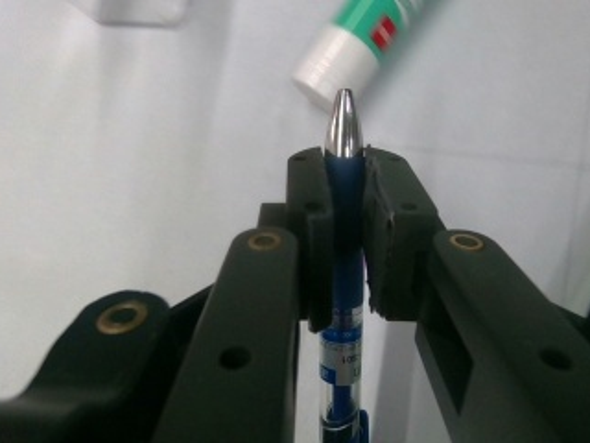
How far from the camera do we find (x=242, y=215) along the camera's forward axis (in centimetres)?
18.3

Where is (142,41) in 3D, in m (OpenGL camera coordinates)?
(-0.079, 0.094, -0.212)

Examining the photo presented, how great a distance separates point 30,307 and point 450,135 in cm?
22.3

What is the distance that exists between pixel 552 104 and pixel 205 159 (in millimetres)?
148

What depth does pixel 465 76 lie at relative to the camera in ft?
0.516

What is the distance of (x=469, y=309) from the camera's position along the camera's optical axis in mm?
63

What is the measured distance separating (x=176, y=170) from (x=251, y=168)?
0.040m

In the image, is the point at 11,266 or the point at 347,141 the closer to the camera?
the point at 347,141

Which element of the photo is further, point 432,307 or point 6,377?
point 6,377

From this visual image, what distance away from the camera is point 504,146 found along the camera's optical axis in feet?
0.492

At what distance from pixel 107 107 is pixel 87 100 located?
0.015 metres

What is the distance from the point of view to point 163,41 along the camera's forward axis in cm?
20.8

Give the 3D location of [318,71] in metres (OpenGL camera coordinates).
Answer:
(0.009, 0.058, -0.153)

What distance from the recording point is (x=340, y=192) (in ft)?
0.343

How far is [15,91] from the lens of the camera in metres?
0.237

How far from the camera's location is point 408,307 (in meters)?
0.088

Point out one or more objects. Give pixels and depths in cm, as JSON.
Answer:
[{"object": "blue pen", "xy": [343, 268], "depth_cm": 10.7}]

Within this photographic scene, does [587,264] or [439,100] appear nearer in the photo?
[587,264]
